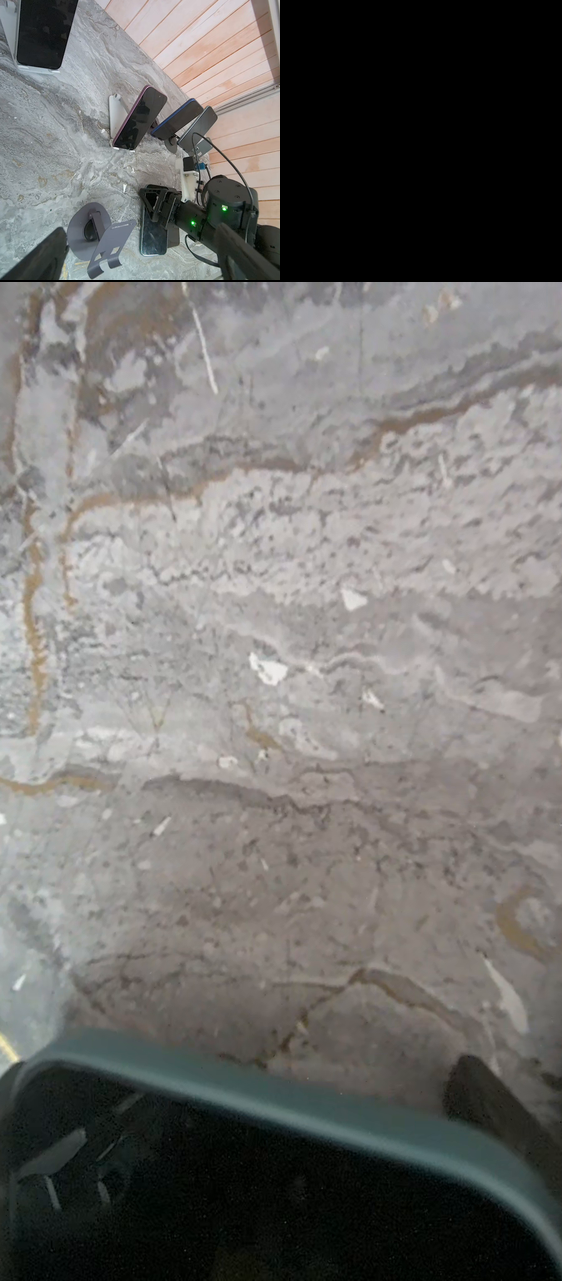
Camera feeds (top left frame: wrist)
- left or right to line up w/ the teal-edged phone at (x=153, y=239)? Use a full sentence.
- Horizontally, the teal-edged phone at (x=153, y=239) is offset from the gripper to the right.
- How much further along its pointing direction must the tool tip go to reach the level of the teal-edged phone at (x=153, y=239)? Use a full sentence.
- The gripper's remaining advance to be level with the teal-edged phone at (x=153, y=239) is 178 mm.
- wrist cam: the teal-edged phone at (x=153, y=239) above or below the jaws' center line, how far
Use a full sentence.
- Seen from the wrist camera, the teal-edged phone at (x=153, y=239) sits off the gripper axis vertically, at 270 mm down.
